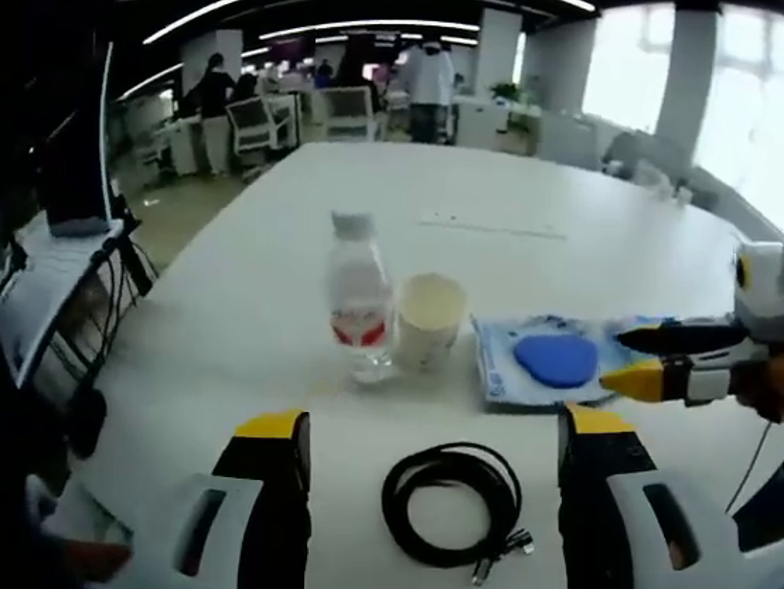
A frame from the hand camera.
Grasp planning: width of the bottle at pixel (361, 293)?
Answer:
1.8 in
Which of the bottle at pixel (361, 293) and the paper cup at pixel (433, 300) is at the front, depth-wise?
Answer:
the bottle
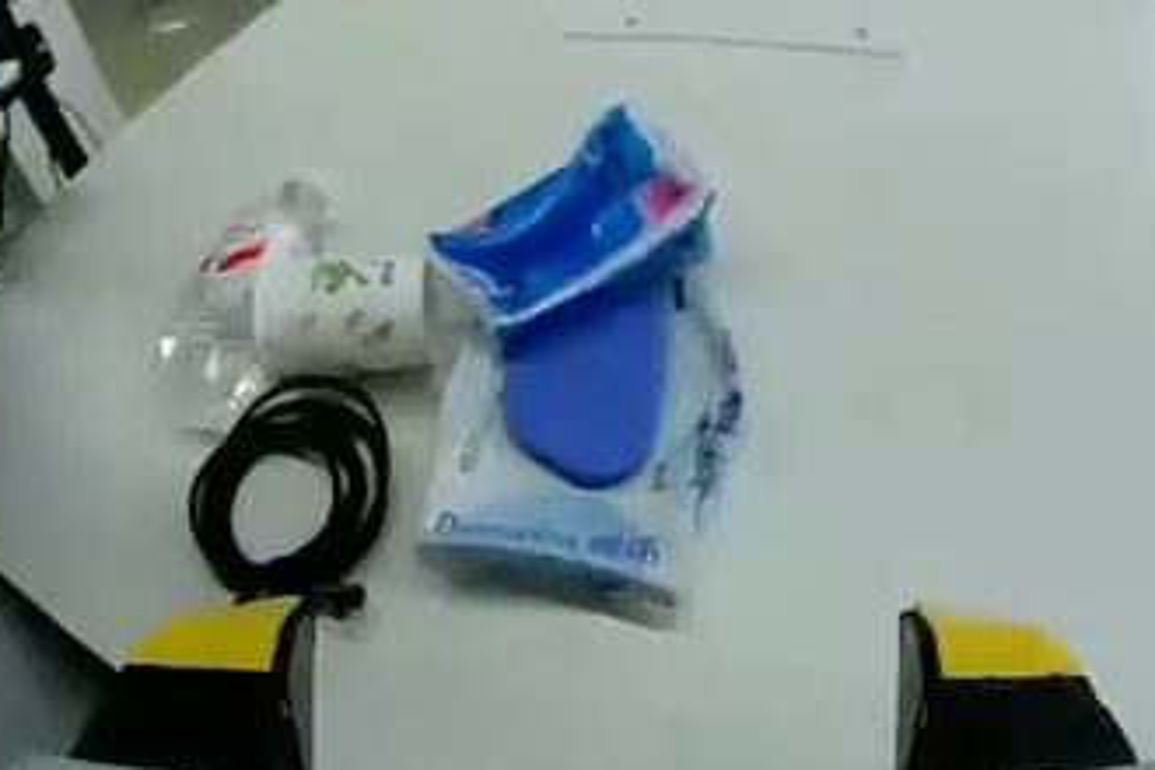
Grasp planning: width of the paper cup at pixel (327, 313)?
Answer:
2.1 in
